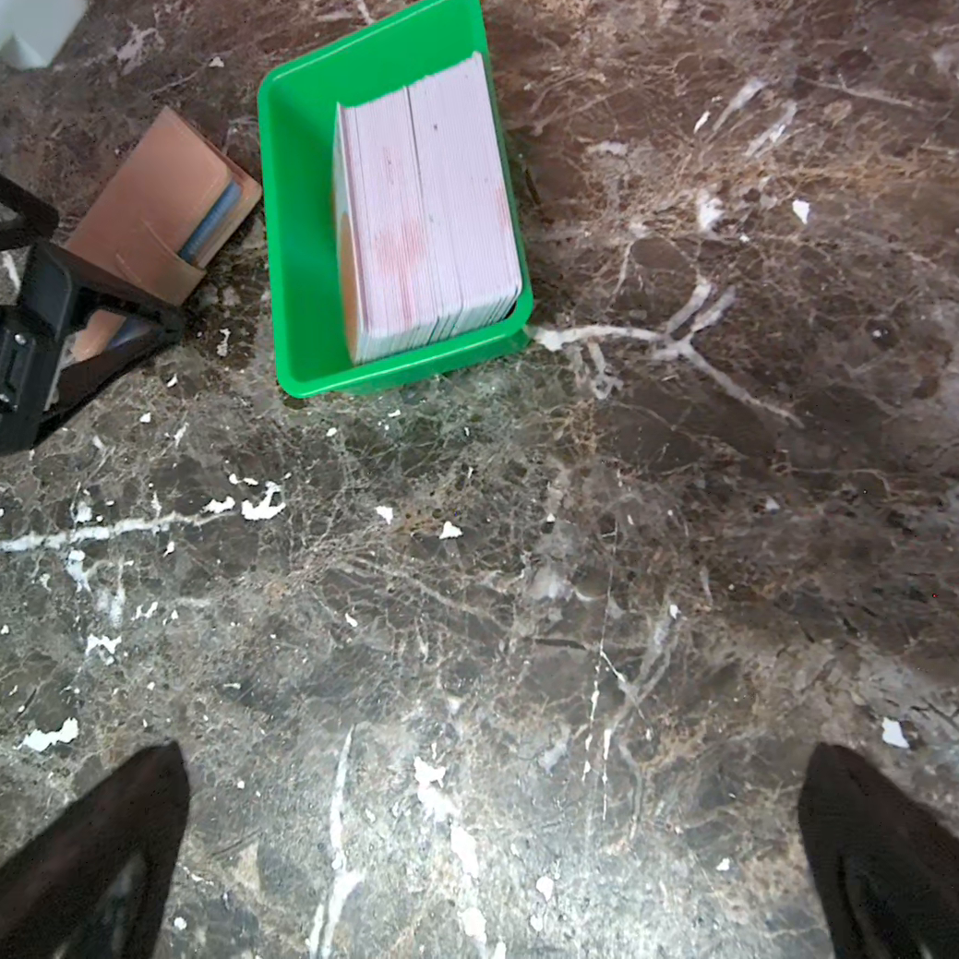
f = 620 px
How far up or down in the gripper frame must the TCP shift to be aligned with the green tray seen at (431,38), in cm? Up: 10.4 cm
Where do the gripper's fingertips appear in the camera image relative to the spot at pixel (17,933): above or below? Above
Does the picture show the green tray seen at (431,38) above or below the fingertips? Above
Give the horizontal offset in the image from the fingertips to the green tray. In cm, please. Left: 2.3 cm
